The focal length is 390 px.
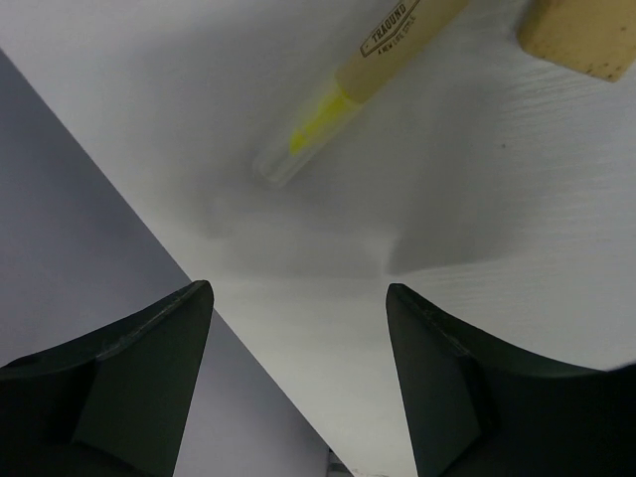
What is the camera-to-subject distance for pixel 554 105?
0.099 m

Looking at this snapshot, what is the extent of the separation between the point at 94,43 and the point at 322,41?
70 millimetres

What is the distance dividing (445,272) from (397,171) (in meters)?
0.050

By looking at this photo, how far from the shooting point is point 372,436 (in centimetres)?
28.7

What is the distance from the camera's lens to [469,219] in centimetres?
13.0

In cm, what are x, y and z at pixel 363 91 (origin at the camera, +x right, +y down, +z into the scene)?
(1.3, -4.0, 10.0)

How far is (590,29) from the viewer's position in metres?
0.078

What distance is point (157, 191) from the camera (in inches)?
6.03

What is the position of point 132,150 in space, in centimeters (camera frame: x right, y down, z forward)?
(-6.6, -3.4, 14.1)

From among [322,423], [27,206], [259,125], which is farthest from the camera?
[322,423]

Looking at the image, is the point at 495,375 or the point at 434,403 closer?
the point at 495,375

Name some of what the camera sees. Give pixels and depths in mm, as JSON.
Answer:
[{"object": "yellow-tipped highlighter", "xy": [338, 89], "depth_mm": 103}, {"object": "tan block", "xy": [576, 35], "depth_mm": 79}, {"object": "grey side wall", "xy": [60, 229], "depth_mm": 172}]

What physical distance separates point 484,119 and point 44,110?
0.568 ft

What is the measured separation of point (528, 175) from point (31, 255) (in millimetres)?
189

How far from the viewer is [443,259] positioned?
146 mm

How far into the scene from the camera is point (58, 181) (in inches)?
6.76

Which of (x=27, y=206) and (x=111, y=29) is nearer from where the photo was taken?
(x=111, y=29)

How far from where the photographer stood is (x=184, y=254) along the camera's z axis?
17.9 centimetres
